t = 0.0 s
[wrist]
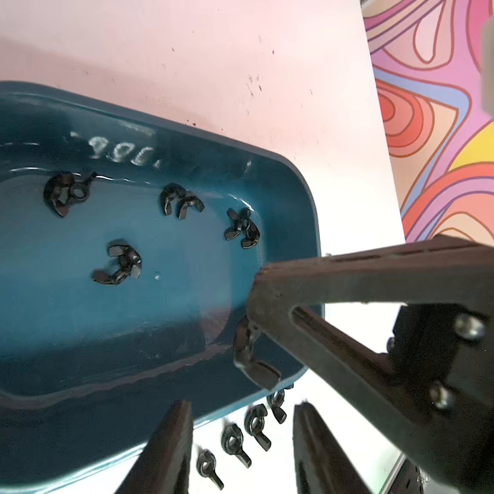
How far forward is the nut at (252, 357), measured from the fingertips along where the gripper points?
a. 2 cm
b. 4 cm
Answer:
a. 2 cm
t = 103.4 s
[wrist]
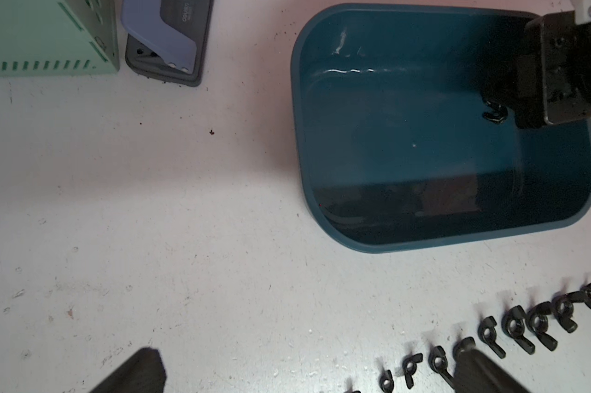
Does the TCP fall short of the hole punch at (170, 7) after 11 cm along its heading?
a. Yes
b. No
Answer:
a. Yes
